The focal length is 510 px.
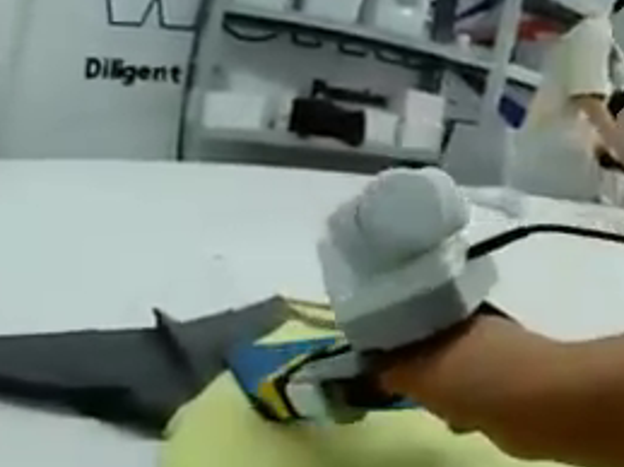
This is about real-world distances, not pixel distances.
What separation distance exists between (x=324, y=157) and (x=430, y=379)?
2.68 meters

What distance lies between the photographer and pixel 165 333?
0.40m

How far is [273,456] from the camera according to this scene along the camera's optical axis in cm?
28.4

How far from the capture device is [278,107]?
90.37 inches

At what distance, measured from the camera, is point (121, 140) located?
2.56 m

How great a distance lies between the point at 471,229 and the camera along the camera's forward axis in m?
0.92

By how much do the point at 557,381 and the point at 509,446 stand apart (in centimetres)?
4.0

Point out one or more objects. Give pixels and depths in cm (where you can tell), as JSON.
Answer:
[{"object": "grey sleeve", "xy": [8, 355], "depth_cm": 33.3}, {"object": "black cable", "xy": [584, 232]}]

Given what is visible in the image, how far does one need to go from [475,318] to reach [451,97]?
3157 millimetres

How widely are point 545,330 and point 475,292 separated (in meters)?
0.35

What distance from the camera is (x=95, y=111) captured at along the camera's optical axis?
2.46 m

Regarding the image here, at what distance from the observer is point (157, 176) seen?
95.9 centimetres

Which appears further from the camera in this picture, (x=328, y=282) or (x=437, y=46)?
(x=437, y=46)

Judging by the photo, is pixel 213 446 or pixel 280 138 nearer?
pixel 213 446

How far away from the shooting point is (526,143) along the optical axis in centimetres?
155.0

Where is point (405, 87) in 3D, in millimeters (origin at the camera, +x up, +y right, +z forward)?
(910, 554, 3047)

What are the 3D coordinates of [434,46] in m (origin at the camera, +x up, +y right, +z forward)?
(0.915, 0.560, 2.313)

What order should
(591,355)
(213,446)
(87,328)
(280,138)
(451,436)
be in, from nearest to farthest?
(591,355) → (213,446) → (451,436) → (87,328) → (280,138)
